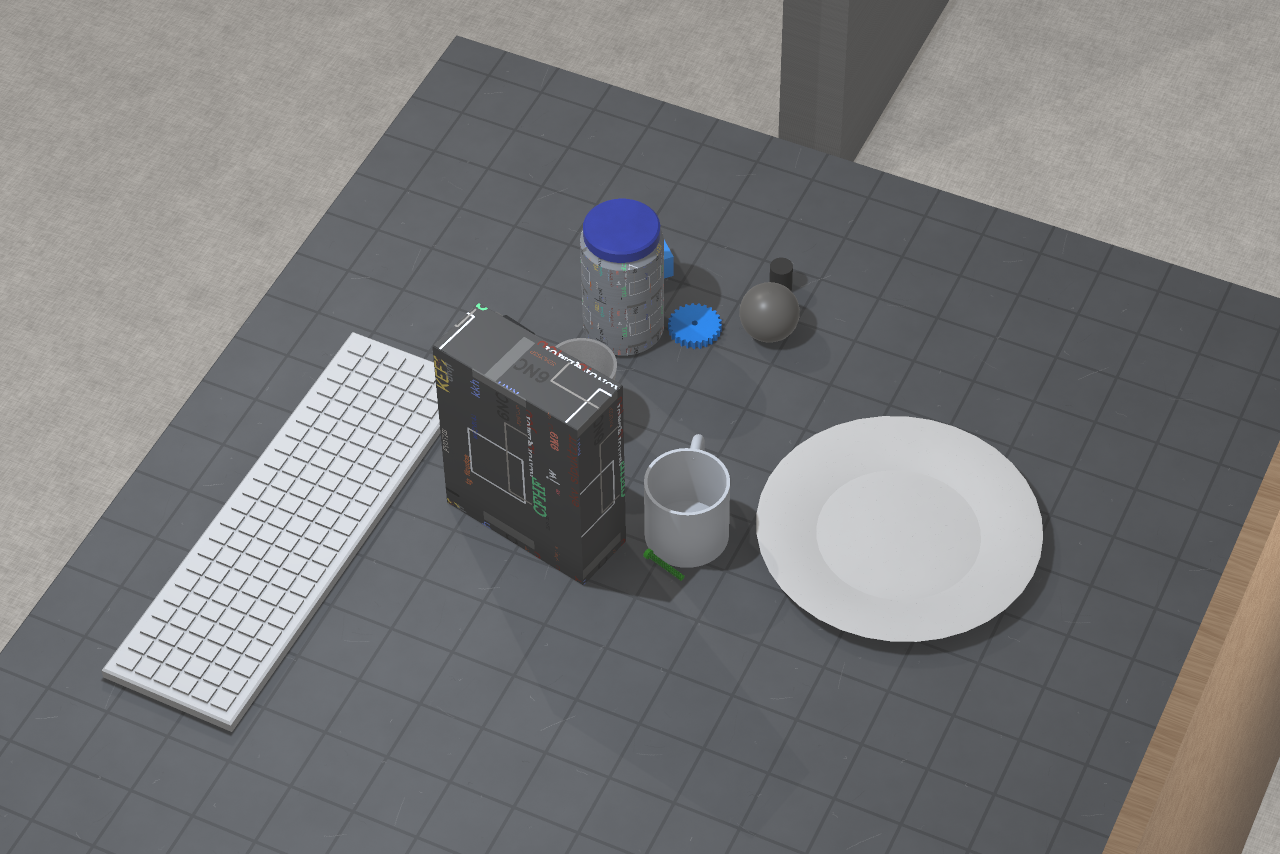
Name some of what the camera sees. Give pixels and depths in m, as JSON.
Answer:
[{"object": "jar", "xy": [622, 276], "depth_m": 2.734}, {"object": "keyboard", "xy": [284, 536], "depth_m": 2.670}]

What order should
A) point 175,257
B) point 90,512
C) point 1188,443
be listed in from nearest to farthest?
1. point 1188,443
2. point 90,512
3. point 175,257

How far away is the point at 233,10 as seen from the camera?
4179mm

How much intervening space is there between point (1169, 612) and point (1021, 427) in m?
0.240

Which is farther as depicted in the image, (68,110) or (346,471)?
(68,110)

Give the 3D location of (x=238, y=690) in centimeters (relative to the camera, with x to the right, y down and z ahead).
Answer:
(-34.3, 22.5, 256.4)

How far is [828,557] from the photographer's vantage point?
2666mm

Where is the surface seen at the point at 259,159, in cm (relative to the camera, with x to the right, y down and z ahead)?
(-50.6, -35.6, 399.1)

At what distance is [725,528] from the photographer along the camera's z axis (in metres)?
2.656

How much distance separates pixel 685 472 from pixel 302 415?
36.5cm

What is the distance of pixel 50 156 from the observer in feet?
13.119

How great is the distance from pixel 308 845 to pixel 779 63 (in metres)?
1.882

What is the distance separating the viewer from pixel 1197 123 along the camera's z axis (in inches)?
158.19

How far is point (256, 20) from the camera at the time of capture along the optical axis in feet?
13.668

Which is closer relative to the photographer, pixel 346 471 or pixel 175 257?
pixel 346 471

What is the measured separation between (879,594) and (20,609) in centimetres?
128.7

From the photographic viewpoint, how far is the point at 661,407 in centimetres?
278.5

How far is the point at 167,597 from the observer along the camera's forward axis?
8.622 ft
